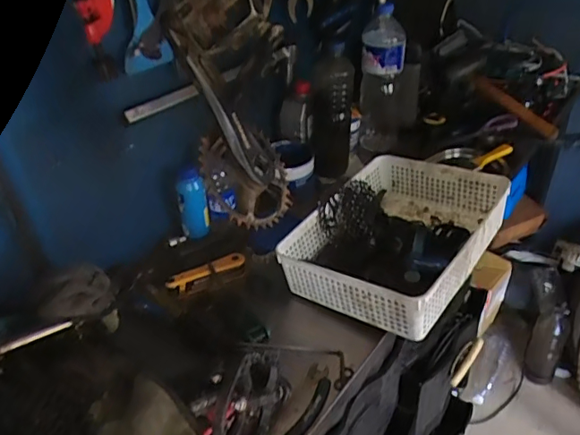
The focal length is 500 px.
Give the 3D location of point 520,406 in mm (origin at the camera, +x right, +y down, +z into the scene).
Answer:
(687, 564, 1498)

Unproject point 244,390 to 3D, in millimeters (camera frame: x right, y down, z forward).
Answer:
(-49, 187, 542)

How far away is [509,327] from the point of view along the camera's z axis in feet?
5.538

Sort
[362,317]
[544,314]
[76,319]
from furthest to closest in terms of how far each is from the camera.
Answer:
[544,314], [362,317], [76,319]

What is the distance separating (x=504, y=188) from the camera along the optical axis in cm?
81.0

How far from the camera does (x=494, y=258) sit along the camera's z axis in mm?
1364

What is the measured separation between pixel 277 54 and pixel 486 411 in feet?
3.943

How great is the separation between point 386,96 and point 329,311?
1.884ft

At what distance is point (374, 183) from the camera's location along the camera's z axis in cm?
96.6

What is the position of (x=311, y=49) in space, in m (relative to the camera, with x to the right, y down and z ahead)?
(0.044, -0.340, 1.019)

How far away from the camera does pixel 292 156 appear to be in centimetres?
100.5

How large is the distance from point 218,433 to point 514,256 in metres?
1.324

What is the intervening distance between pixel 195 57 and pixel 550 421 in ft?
4.807

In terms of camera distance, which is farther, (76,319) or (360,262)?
(360,262)

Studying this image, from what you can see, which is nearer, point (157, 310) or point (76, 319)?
point (76, 319)

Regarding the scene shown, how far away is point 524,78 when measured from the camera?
47.55 inches

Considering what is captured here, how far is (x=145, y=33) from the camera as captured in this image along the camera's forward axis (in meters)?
0.718

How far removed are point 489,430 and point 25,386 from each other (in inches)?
50.57

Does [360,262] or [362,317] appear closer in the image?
[362,317]

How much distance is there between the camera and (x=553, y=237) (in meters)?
1.562

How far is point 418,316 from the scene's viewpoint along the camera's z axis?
63.5cm

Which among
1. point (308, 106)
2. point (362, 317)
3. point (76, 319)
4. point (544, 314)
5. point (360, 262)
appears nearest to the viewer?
point (76, 319)

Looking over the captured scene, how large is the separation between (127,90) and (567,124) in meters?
1.053
